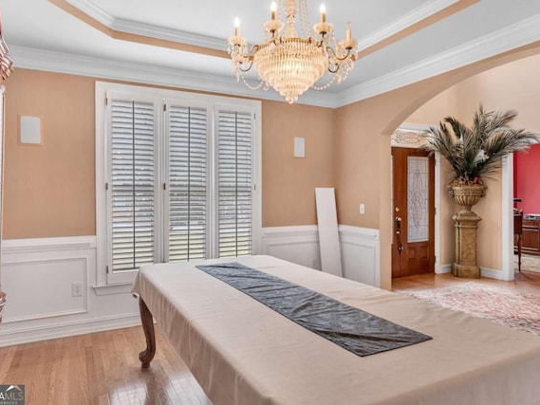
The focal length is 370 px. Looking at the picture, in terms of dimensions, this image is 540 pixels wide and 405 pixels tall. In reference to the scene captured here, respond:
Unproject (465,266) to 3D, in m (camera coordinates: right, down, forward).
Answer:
(3.15, 1.04, 5.97)

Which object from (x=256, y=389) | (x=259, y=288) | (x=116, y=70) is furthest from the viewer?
(x=116, y=70)

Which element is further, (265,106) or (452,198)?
(452,198)

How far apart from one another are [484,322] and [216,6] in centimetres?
269

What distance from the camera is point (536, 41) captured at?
2.71 meters

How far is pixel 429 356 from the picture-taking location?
1301mm

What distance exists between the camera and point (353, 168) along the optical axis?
4.63 meters

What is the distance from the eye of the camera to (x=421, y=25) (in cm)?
289

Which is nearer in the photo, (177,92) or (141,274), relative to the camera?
(141,274)

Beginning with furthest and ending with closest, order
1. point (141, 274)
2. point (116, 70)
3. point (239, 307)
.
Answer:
point (116, 70), point (141, 274), point (239, 307)

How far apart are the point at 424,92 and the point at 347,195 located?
1.56 metres

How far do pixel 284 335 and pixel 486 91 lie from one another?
6376mm

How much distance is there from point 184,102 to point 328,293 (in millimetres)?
2758

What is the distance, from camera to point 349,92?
4604 mm

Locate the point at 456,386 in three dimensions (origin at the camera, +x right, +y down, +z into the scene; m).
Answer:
(0.58, 0.57, 1.14)

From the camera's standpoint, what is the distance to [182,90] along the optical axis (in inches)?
157

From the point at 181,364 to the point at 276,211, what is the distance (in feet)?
7.04

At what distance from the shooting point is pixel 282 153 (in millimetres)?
4548

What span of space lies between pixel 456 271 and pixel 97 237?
17.7 ft

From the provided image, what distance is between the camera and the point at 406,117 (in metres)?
4.07

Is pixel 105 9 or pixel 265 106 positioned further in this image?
pixel 265 106

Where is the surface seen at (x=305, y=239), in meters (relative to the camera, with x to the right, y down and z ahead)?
(0.45, 0.47, 4.71)

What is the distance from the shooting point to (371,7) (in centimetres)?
281
